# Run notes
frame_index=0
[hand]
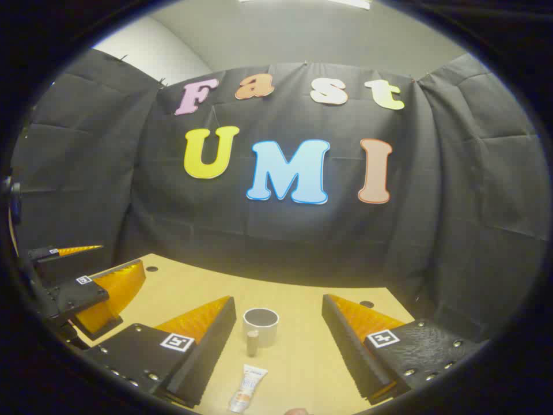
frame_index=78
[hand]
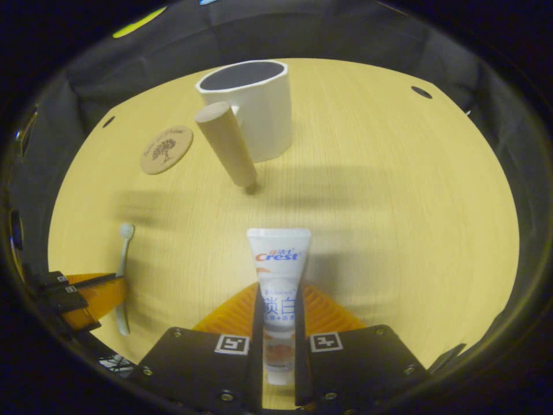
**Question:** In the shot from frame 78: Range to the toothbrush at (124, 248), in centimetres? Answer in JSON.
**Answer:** {"estimate_cm": 15.7}

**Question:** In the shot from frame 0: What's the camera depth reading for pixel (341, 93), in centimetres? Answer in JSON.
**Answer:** {"estimate_cm": 72.7}

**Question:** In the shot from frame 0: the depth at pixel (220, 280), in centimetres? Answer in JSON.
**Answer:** {"estimate_cm": 59.9}

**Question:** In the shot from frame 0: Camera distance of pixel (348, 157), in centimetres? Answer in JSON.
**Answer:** {"estimate_cm": 70.3}

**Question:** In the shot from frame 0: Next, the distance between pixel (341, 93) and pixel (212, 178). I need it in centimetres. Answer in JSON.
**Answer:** {"estimate_cm": 81.7}

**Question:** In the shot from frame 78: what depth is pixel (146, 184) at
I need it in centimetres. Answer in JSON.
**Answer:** {"estimate_cm": 18.6}

